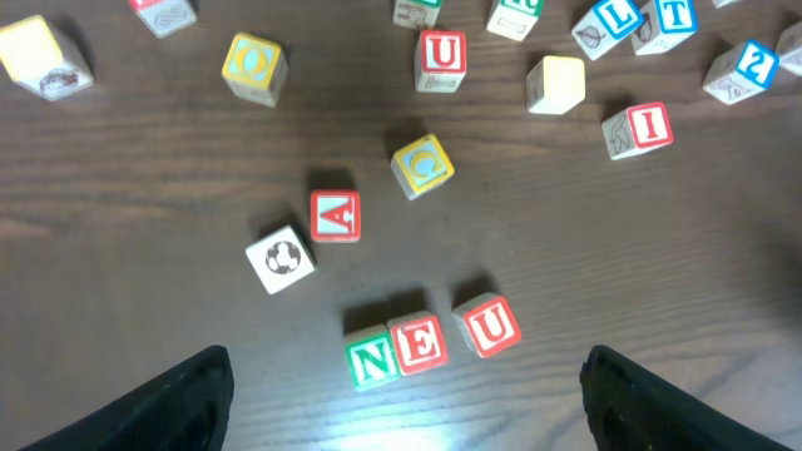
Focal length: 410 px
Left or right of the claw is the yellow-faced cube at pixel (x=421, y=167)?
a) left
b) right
b)
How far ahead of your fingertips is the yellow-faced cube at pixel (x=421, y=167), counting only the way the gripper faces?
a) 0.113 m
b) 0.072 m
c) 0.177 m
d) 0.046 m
c)
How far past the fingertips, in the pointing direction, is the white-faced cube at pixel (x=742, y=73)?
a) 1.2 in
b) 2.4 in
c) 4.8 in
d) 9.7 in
d)
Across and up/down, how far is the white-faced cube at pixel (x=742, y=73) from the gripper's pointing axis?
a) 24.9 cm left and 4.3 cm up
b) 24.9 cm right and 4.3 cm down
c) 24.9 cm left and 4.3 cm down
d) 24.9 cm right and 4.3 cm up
d)
